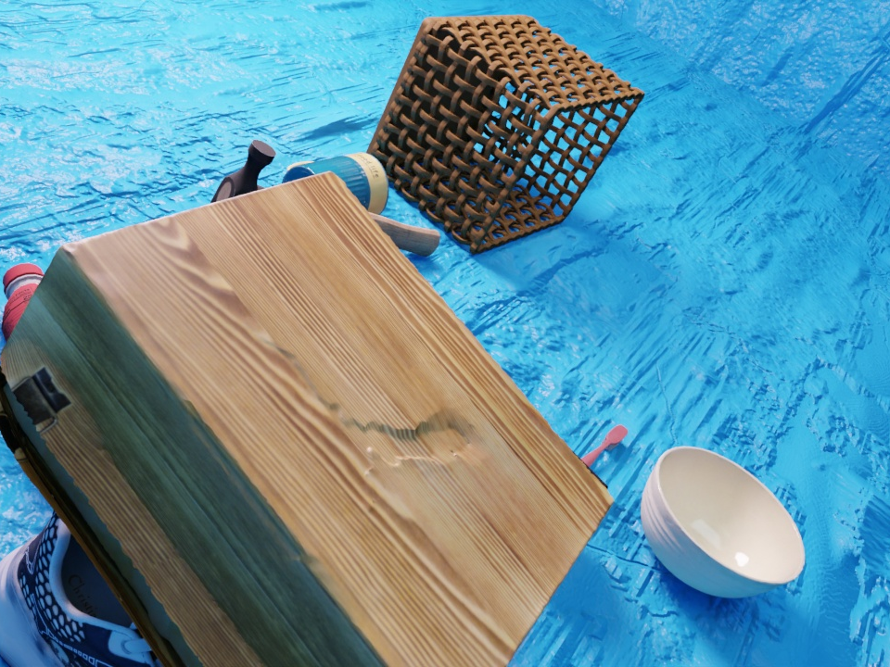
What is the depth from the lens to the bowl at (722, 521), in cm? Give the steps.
Edge pixels: (642, 525), (797, 526)
Real span across the line of sight ≈ 14.6 cm
Span in pixels = √((797 - 642)² + (526 - 525)²) = 155 px
Focal length ≈ 850 px
Distance = focal length × real span / span in pixels = 850 × 14.6 / 155 = 80.1 cm
